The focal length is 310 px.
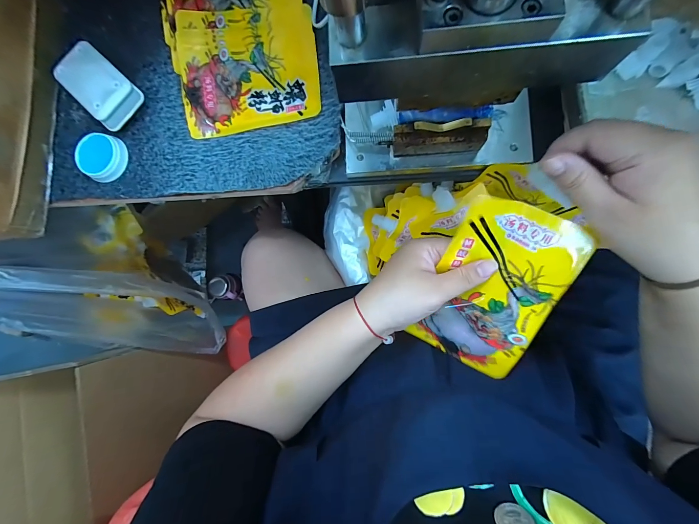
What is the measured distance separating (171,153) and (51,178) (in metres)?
0.169

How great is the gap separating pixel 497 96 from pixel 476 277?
0.516 ft

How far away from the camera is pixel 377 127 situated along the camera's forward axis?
1.211 feet

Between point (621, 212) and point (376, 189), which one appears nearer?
point (621, 212)

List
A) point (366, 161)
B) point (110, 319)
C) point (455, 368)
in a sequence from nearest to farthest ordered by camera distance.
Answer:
point (455, 368)
point (366, 161)
point (110, 319)

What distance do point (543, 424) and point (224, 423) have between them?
297 mm

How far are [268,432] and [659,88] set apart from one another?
1.845 feet

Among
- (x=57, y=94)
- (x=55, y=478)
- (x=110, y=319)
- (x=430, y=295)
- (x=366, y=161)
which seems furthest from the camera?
(x=55, y=478)

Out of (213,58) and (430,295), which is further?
(213,58)

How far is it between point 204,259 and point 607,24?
3.652 ft

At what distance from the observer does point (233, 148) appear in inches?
15.50

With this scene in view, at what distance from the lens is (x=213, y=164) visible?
0.396 meters

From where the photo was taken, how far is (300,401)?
1.044ft

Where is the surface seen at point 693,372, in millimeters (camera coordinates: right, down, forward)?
(284, 91, 252)

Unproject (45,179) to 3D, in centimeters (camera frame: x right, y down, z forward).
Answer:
(-40.1, -10.9, 40.3)

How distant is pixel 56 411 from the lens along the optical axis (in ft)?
2.549

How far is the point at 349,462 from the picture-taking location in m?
0.236

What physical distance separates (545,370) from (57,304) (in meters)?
0.818

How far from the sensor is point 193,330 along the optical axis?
732mm

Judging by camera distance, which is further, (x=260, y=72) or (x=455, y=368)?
(x=260, y=72)

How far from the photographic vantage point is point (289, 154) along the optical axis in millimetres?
385

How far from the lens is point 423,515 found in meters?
0.201

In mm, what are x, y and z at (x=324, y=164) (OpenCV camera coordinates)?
(-31, -123, 384)
